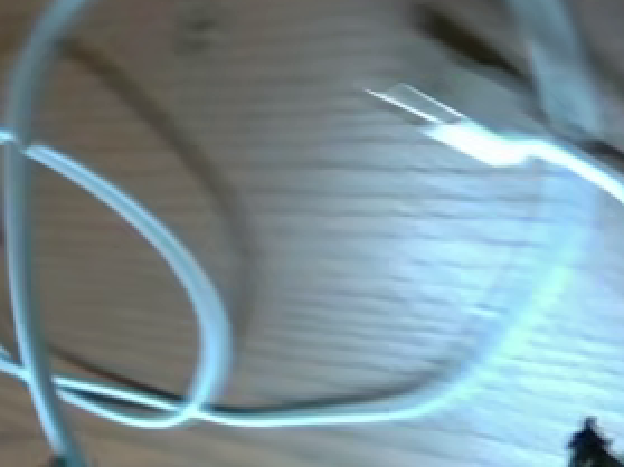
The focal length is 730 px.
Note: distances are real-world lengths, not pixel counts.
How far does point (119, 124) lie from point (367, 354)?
8.1 centimetres

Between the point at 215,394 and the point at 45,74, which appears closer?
the point at 45,74

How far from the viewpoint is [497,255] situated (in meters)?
0.15

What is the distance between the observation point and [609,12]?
0.12 metres

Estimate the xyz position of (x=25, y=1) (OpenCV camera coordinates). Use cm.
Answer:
(-6.6, -5.4, 16.8)

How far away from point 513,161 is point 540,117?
0.033 ft

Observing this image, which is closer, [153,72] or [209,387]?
[153,72]

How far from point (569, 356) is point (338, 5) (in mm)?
87

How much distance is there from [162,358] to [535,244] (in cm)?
11.0

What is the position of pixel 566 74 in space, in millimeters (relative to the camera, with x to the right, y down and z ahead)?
(45, -28, 129)

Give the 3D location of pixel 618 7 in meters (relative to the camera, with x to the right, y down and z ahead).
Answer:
(0.051, -0.038, 0.121)

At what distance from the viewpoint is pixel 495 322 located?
0.515 ft

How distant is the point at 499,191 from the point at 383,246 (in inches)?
1.14

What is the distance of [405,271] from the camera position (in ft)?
0.53

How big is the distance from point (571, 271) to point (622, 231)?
1.3cm

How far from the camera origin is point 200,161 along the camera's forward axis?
0.555 ft

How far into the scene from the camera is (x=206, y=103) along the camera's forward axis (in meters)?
0.16

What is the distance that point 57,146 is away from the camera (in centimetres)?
18.4

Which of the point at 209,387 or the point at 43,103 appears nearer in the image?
the point at 43,103

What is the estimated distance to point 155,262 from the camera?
189 millimetres

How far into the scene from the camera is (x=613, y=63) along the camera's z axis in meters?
0.12

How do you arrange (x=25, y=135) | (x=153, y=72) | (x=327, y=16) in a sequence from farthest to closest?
(x=25, y=135) → (x=153, y=72) → (x=327, y=16)

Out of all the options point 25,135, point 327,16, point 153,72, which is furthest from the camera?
point 25,135
